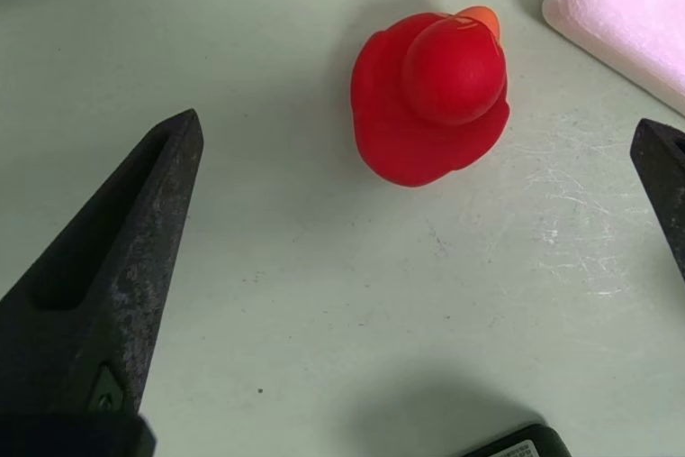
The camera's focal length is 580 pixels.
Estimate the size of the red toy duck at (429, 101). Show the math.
Actual span ≈ 4.6 cm
Edge pixels: (419, 14), (439, 177)
Apparent span = √((439 - 419)² + (177 - 14)²) = 164 px
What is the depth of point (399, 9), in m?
0.18
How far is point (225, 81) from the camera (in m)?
0.18
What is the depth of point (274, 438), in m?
0.20
